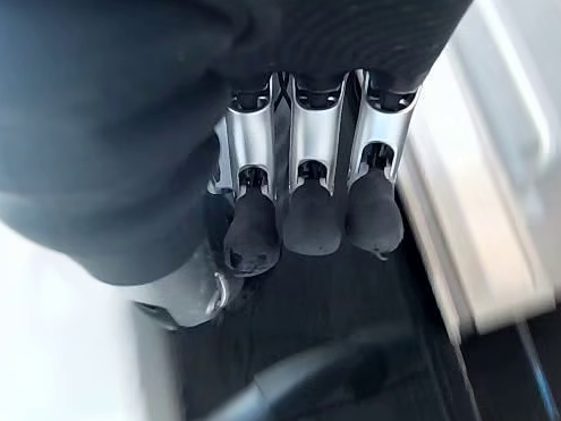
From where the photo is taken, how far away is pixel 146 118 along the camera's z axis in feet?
0.18

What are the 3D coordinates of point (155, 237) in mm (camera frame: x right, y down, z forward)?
(-26, 6, 74)

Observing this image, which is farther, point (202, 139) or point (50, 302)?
point (50, 302)

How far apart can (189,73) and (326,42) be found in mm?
30

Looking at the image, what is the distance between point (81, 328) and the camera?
0.371ft

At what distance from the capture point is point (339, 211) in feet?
0.37

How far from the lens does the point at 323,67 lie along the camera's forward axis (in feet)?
0.26

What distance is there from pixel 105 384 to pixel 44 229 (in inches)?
2.82

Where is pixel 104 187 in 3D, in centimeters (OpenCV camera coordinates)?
(-2.8, -0.4, 5.8)

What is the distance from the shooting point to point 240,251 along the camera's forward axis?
0.10 meters

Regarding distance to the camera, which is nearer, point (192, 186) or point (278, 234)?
point (192, 186)

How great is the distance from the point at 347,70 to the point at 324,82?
0.01 metres

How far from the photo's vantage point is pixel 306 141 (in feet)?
0.36

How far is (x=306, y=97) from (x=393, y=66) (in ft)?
0.08

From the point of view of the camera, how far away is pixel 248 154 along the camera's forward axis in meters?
0.12

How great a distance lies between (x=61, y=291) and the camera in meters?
0.12

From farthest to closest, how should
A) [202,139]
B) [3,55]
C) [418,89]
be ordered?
[418,89]
[202,139]
[3,55]

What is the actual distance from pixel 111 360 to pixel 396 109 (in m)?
0.12

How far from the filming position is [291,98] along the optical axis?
105 mm

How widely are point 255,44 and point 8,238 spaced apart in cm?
10.3

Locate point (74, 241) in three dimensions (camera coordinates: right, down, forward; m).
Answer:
(-0.038, 0.006, 0.066)

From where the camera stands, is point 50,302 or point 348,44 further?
point 50,302

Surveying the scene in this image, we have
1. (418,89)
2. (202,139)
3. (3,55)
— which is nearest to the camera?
(3,55)
